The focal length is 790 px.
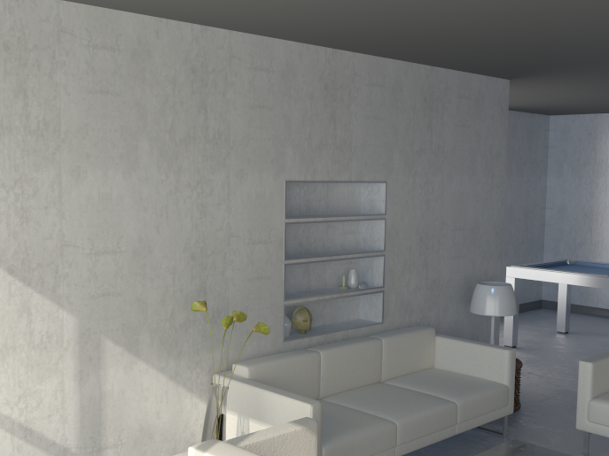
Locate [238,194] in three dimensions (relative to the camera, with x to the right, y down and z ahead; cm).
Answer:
(-38, -19, 449)

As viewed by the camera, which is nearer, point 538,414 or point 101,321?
point 101,321

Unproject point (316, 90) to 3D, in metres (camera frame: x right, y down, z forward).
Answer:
(0.08, -0.85, 4.87)

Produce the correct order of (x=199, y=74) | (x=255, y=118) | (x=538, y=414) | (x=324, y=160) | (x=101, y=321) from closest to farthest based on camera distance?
(x=101, y=321) < (x=199, y=74) < (x=255, y=118) < (x=324, y=160) < (x=538, y=414)

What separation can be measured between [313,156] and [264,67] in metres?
0.64

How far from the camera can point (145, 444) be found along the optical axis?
13.7 feet

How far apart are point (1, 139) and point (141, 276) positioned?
3.21 feet

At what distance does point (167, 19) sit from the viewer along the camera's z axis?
4105mm

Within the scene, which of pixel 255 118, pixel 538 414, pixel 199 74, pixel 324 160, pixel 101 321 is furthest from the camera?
pixel 538 414

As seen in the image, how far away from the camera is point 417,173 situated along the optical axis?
5.60 m

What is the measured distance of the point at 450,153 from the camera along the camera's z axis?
19.2ft

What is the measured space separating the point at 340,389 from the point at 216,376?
2.84ft

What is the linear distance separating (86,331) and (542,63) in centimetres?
349

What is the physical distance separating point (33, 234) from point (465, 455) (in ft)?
9.39

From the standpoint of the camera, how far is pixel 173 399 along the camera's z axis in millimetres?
4276

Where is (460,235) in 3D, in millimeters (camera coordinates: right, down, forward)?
(1202, 55, 6014)

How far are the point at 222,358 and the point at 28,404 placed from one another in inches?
44.8

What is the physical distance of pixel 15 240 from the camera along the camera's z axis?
363 cm

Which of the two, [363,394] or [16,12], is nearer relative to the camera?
[16,12]

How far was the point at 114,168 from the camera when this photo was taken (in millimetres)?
3949

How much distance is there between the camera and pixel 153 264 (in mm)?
4137

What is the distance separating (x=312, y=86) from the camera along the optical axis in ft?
15.9

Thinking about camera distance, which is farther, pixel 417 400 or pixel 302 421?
pixel 417 400
